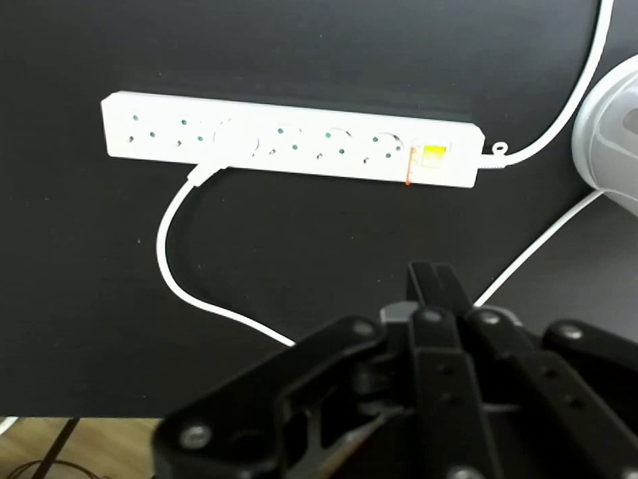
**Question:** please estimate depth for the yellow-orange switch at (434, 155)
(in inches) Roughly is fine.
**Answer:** 17

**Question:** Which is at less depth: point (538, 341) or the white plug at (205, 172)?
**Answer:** point (538, 341)

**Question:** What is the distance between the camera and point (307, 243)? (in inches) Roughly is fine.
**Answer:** 20

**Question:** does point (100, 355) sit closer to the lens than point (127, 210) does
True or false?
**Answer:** false

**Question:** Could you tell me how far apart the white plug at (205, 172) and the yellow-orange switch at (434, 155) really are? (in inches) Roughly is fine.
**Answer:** 8

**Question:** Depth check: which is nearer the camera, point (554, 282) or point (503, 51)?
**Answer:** point (503, 51)

